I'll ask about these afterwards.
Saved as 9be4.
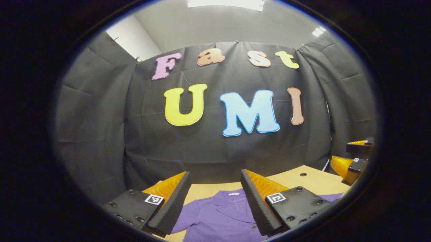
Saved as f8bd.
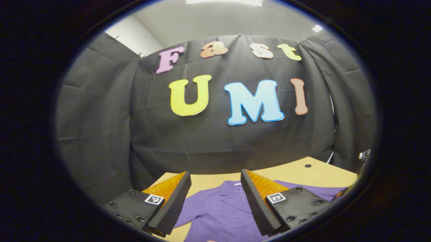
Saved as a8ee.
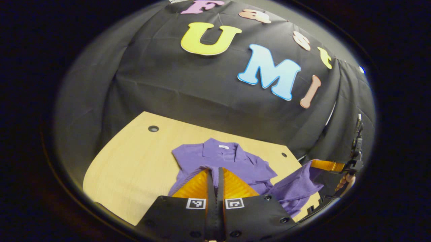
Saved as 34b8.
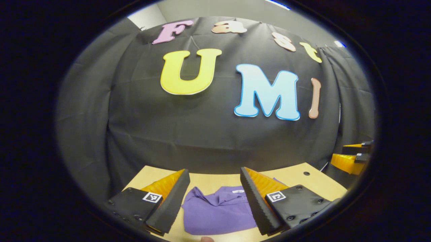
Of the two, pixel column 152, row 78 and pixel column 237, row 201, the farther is pixel column 152, row 78.
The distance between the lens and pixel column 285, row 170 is 52.6 cm.
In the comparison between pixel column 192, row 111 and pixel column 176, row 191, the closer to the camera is pixel column 176, row 191.
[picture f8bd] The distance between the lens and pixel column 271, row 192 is 7.4 cm.
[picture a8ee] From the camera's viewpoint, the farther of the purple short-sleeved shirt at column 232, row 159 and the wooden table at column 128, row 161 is the purple short-sleeved shirt.
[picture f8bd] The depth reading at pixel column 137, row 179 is 76.6 cm.
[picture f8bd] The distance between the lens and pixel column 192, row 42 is 84.5 cm.
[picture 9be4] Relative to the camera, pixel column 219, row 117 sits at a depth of 70.3 cm.
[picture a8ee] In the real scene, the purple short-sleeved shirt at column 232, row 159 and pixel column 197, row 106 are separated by 40.3 cm, point to point.
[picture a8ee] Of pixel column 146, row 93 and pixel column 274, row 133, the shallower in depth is pixel column 146, row 93.
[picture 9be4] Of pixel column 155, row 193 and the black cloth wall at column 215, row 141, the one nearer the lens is pixel column 155, row 193.
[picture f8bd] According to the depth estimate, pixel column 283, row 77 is 62.4 cm from the camera.
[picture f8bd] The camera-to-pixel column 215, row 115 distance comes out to 70.6 cm.
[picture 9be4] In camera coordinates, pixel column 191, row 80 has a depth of 80.1 cm.
